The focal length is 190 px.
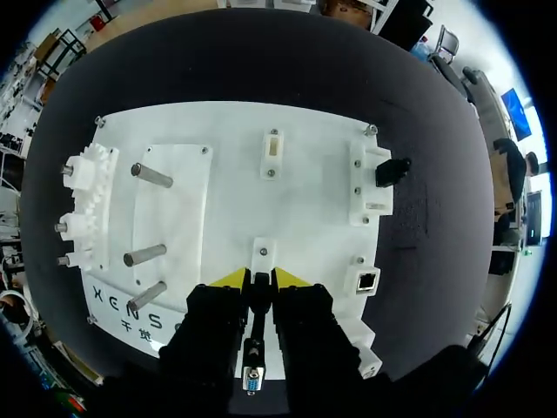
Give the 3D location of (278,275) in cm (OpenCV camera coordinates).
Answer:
(0.5, 4.0, 9.7)

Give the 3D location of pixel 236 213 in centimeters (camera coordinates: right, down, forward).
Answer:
(-2.3, 0.7, 12.9)

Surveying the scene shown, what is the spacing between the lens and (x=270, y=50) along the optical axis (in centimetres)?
15.0

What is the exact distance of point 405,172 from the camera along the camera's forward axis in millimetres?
86

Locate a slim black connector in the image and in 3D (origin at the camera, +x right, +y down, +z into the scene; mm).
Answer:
(258, 289), at (-6, 48, 94)

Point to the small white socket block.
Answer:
(263,253)

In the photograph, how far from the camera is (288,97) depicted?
0.146 metres

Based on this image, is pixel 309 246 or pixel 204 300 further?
pixel 309 246

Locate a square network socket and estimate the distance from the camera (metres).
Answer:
[367,279], 0.112 metres

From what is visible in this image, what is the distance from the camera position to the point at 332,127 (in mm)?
138

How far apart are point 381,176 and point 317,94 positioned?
0.099 metres

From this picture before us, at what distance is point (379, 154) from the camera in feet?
0.384

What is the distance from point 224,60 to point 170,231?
0.572ft

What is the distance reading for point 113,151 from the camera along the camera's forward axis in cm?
12.1

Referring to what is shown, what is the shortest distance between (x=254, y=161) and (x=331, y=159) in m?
0.059

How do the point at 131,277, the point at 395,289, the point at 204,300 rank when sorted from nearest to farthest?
the point at 204,300
the point at 131,277
the point at 395,289

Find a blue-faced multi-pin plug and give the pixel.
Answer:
(252, 382)

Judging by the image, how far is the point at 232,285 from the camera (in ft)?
0.276

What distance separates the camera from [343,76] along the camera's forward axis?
152mm

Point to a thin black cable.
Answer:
[254, 335]

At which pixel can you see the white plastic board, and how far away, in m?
(235, 200), 0.130 m

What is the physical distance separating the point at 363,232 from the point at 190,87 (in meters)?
0.205
